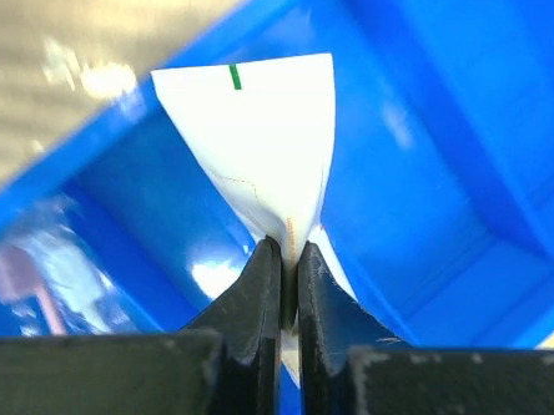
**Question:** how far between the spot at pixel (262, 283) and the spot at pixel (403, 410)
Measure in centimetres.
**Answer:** 7.7 centimetres

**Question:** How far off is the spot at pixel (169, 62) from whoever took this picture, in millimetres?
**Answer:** 166 millimetres

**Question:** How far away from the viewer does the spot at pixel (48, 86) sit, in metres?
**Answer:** 0.234 metres

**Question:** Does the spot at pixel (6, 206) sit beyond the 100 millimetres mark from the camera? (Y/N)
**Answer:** Y

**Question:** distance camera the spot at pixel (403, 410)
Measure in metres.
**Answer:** 0.031 metres

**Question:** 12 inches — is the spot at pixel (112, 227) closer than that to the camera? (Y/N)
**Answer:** Y

